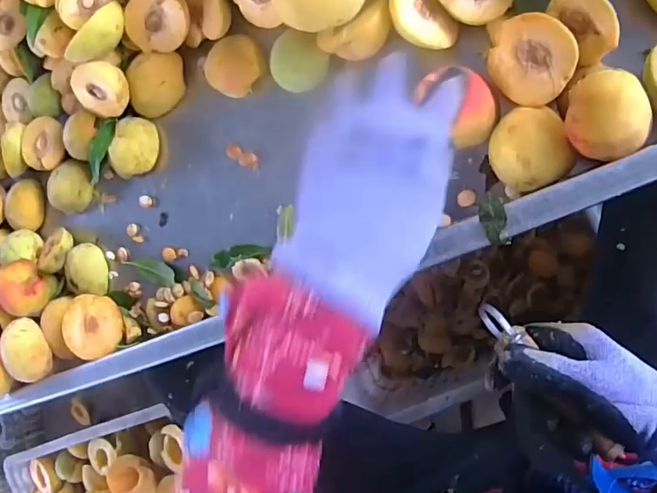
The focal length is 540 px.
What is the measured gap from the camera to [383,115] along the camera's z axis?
28.0 cm

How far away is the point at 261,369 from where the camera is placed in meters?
0.26

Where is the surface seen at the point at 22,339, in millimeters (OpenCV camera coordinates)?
(-318, 95, 486)

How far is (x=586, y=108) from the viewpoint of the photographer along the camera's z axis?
0.32m

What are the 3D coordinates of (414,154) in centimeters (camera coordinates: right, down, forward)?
(4.3, -4.6, 26.7)

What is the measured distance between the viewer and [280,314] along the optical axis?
0.26 meters

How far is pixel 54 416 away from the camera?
1.09 metres

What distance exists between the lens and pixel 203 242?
0.48 m

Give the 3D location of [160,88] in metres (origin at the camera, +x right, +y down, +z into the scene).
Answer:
(-0.161, -0.147, 0.478)

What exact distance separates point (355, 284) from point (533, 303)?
15.16 inches

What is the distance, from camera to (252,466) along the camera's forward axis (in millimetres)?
255

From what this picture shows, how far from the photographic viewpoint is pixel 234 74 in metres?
0.46

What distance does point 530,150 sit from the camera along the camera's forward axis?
0.35 metres
